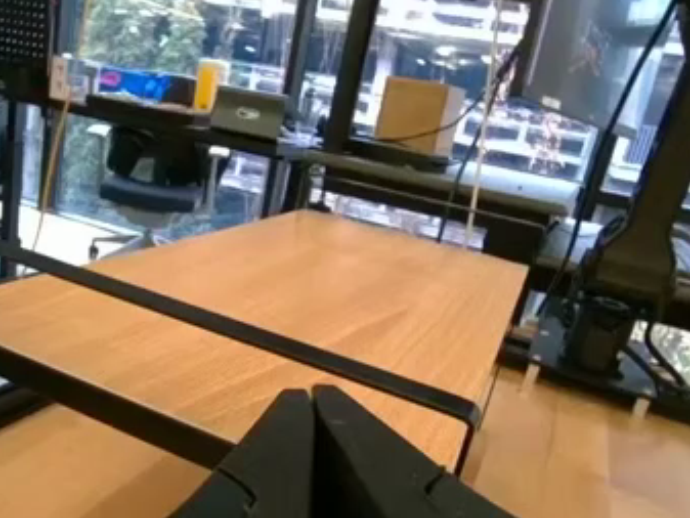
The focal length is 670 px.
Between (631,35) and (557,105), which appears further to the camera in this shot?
(631,35)

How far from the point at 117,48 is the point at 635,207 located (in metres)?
3.06

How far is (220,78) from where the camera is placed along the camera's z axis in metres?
1.87

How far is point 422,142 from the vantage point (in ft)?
3.96

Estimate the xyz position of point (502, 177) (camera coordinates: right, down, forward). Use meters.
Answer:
(0.274, -0.144, 1.248)

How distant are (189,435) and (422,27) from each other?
144.1 cm

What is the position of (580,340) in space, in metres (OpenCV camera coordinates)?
(0.243, 0.088, 0.732)

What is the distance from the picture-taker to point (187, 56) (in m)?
3.17

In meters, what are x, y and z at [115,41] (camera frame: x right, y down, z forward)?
(-1.132, -1.069, 3.203)

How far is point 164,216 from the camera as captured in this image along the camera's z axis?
2692 millimetres

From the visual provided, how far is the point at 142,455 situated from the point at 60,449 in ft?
0.17

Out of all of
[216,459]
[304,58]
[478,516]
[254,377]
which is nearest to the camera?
[478,516]

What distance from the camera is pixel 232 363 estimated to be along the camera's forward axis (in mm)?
239

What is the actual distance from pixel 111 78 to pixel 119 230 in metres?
1.09

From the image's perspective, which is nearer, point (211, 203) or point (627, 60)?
point (627, 60)

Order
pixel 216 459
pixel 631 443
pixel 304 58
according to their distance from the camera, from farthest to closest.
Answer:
pixel 304 58
pixel 631 443
pixel 216 459

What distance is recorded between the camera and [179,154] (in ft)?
8.69

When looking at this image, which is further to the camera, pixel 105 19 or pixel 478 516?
pixel 105 19

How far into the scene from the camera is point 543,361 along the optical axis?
72.9 centimetres

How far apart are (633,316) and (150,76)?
1.75 m

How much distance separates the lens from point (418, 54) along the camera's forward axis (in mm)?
1513

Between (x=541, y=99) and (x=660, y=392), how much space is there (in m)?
0.45

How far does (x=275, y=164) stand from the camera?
6.154ft
